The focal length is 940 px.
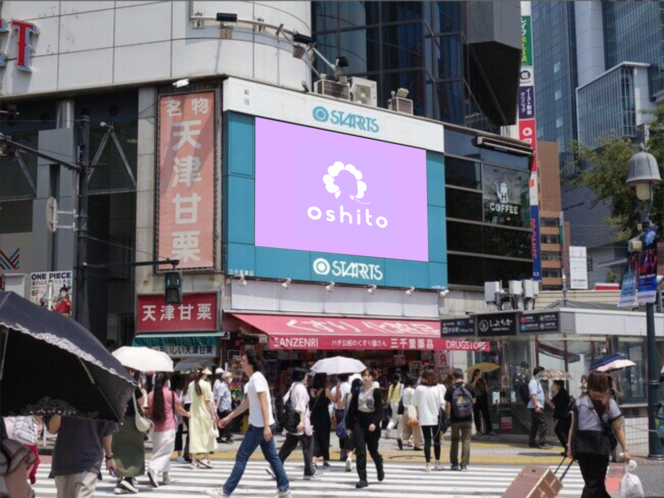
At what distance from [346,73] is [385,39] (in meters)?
2.23

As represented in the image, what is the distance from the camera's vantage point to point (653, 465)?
16844 mm

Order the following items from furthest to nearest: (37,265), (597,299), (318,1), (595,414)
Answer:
(597,299)
(318,1)
(37,265)
(595,414)

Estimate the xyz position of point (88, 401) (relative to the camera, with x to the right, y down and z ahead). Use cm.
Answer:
(-149, 93, 578)

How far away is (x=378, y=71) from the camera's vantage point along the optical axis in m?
40.1

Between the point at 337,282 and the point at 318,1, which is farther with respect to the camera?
the point at 318,1

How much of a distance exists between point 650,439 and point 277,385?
47.2 feet

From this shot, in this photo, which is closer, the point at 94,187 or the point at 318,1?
the point at 94,187

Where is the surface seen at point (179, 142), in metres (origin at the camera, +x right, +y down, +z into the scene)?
(-4.86, -3.39, 30.06)

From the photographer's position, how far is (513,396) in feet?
77.4

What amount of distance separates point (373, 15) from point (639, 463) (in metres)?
27.4

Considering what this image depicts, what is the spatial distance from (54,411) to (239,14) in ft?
87.0

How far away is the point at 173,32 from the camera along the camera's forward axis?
30.8m

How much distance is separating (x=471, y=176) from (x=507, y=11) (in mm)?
10277

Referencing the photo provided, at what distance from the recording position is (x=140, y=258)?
30.0 meters

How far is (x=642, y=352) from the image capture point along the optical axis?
76.0ft

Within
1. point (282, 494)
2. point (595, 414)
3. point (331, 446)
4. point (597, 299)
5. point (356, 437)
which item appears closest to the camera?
point (595, 414)

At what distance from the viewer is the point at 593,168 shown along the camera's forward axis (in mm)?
31844

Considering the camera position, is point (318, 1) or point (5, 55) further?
point (318, 1)

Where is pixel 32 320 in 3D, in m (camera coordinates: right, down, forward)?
(-1.51, 0.36, 4.75)

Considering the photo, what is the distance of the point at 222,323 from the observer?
2867 centimetres

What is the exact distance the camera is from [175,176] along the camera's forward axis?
1177 inches

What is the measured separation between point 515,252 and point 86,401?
112ft
